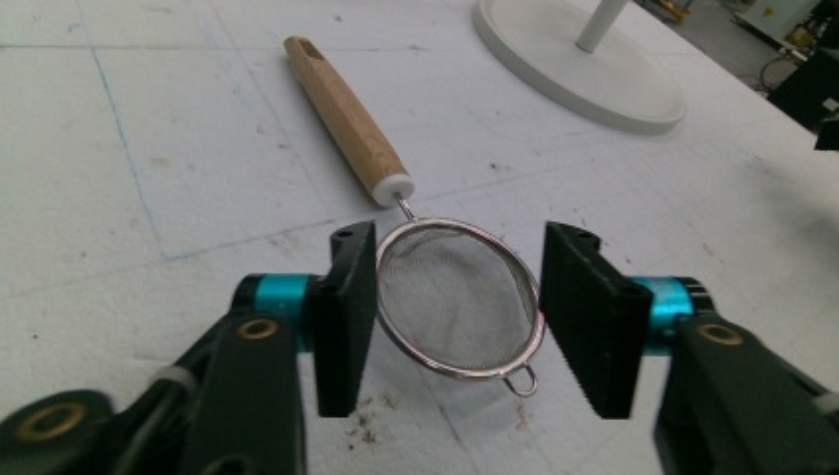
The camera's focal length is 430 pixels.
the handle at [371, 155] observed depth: 7.4 in
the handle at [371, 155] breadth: 0.8 in
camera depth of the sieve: 6.9 in
